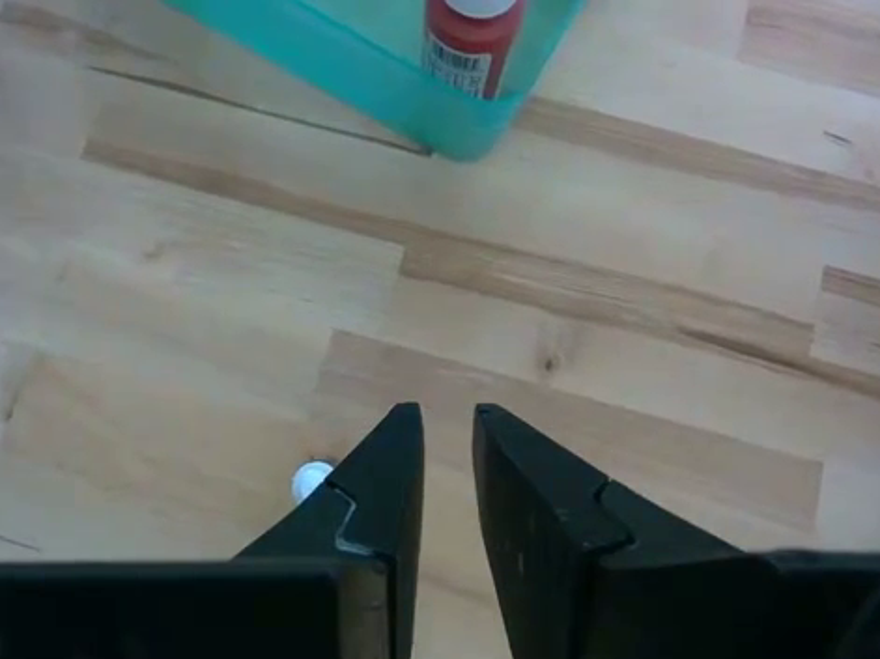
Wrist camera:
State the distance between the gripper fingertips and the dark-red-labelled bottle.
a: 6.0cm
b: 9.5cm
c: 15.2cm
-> c
